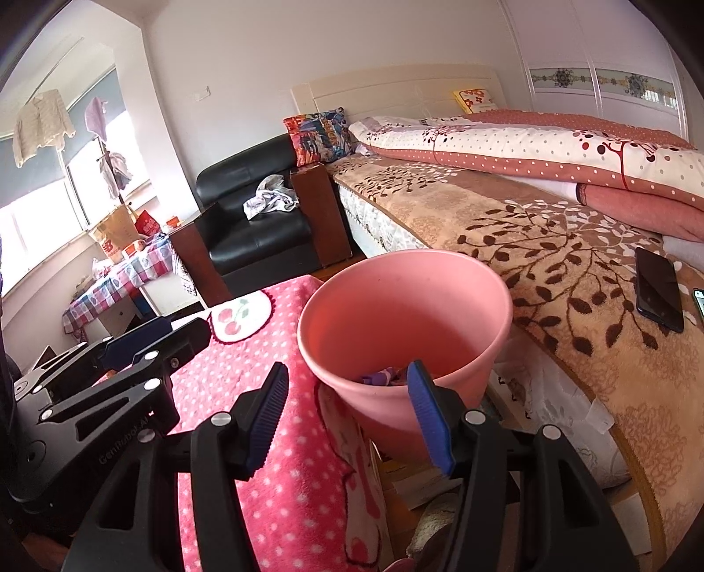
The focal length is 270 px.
* **the spot at pixel [372, 221] z-depth:** 86.3 cm
* **the spot at pixel [546, 416] camera depth:** 26.2 cm
* **the spot at pixel [317, 92] depth:** 142.8 cm
